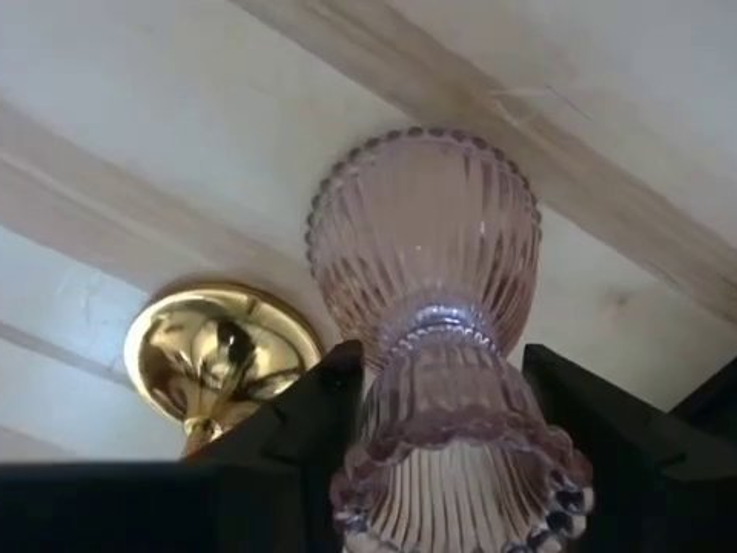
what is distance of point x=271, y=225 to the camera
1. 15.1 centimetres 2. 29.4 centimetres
1. 15.1 centimetres
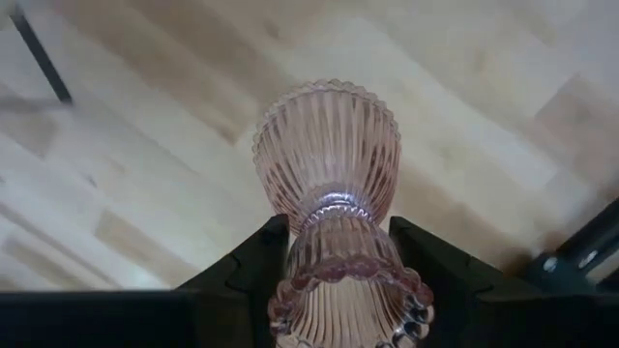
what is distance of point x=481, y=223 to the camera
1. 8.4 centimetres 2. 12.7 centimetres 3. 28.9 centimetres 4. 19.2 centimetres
3. 28.9 centimetres
